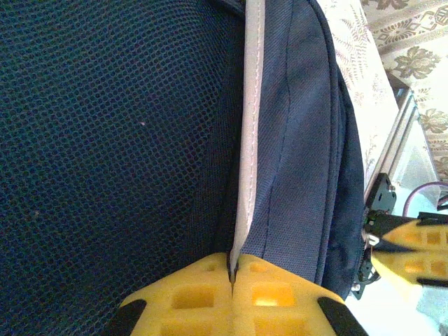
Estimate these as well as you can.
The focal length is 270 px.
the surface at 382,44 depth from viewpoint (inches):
20
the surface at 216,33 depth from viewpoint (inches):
4
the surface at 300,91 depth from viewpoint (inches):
5
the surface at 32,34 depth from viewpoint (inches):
3
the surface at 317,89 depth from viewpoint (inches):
6
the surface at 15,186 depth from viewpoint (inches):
3
